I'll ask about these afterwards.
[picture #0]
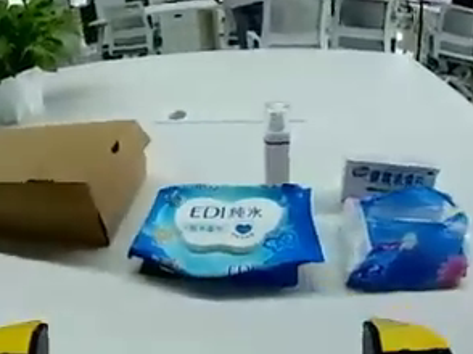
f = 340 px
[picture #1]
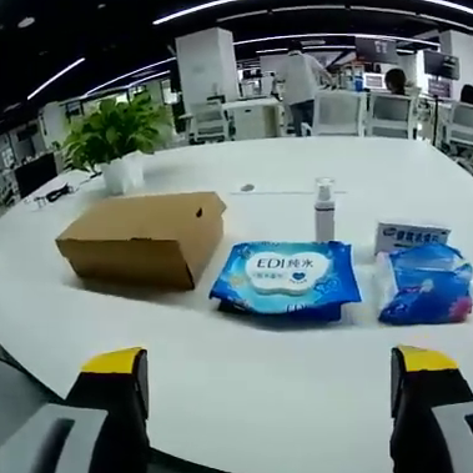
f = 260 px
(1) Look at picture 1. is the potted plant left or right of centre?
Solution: left
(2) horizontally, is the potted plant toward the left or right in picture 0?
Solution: left
